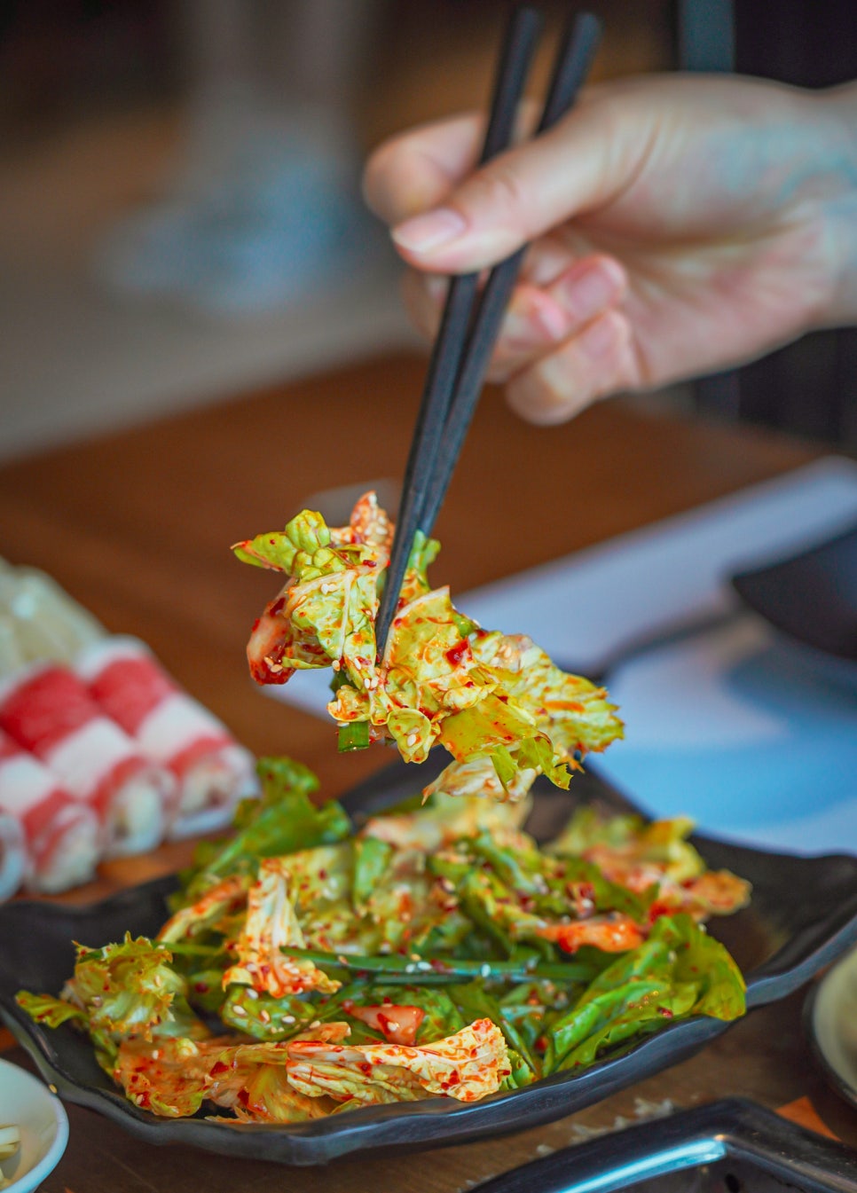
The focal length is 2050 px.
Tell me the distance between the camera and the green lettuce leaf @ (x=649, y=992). approximately 530 millimeters
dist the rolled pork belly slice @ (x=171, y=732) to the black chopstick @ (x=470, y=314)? approximately 173 millimeters
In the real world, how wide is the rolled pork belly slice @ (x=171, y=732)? approximately 25 millimeters
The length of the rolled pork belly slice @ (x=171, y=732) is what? approximately 74 millimeters
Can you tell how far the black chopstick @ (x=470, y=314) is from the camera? approximately 648 millimeters
